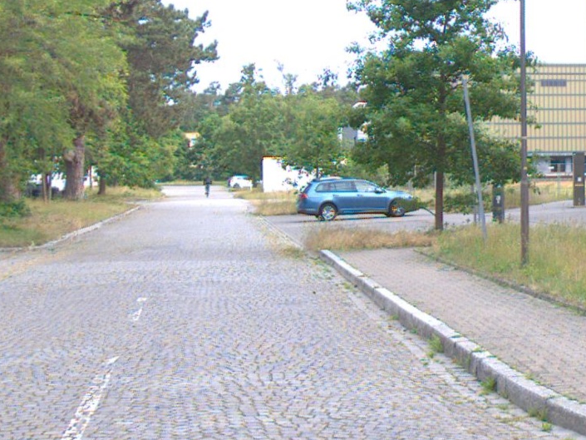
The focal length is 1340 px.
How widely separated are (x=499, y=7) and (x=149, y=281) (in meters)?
12.2

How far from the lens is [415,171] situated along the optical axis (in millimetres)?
31300

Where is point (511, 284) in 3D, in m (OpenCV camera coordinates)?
(2.84, 0.81, 17.32)

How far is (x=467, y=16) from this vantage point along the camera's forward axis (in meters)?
28.8

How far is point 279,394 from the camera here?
9906 mm

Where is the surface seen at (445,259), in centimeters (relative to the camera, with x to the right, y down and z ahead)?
(259, 64, 2273)

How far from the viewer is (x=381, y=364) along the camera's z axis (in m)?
11.8

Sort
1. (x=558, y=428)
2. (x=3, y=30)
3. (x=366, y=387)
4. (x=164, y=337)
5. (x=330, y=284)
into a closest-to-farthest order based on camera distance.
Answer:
(x=558, y=428)
(x=366, y=387)
(x=164, y=337)
(x=330, y=284)
(x=3, y=30)

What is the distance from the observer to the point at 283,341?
13.4m

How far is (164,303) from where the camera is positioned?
17.3 metres

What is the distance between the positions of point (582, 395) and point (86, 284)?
42.9ft

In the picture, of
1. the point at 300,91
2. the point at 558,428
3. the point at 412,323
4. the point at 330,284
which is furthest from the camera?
the point at 300,91

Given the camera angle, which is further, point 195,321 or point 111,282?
point 111,282

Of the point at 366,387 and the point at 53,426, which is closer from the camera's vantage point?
the point at 53,426

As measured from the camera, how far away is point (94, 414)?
30.2ft

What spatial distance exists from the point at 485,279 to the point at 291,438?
10846mm

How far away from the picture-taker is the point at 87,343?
1340cm

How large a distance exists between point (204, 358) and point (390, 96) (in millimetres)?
17196

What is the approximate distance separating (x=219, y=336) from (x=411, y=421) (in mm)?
4895

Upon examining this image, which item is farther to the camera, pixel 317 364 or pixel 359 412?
pixel 317 364

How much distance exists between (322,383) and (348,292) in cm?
901

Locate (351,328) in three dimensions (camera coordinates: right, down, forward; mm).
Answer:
(635, 1123, 14742)

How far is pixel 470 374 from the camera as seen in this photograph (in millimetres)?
11313
